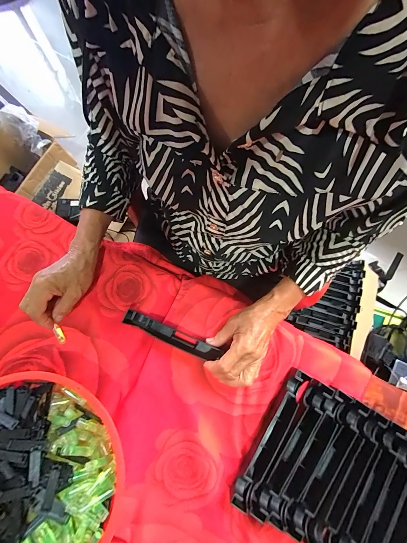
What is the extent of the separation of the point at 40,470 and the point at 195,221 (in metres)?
0.359

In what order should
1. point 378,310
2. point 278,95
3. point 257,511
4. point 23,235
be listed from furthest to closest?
1. point 378,310
2. point 23,235
3. point 257,511
4. point 278,95

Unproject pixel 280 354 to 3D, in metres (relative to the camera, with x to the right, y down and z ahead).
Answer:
(0.121, 0.131, 0.383)

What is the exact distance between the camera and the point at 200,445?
35.9cm

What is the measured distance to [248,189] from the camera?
0.789 ft

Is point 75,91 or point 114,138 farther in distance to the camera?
point 75,91

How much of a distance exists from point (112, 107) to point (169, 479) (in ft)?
1.643

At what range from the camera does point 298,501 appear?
32.7cm

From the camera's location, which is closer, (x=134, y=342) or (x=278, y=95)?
(x=278, y=95)

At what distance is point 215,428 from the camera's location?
0.364 metres

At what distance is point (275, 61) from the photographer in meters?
0.157

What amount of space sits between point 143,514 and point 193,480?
3.18 inches

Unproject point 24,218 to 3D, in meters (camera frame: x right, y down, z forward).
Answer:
(-0.334, -0.099, 0.455)

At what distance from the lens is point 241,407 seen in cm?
37.1

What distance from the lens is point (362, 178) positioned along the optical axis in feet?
0.706

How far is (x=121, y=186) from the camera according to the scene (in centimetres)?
41.4

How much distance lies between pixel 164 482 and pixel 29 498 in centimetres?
16.6

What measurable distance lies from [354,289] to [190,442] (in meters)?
0.648

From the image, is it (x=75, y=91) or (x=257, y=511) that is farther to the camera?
(x=75, y=91)

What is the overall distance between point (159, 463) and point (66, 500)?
12.1cm

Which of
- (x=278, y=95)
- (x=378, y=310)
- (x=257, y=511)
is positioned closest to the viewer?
(x=278, y=95)

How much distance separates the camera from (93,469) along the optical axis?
30.3 cm

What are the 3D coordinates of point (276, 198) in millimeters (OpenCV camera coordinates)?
(74, -73, 244)
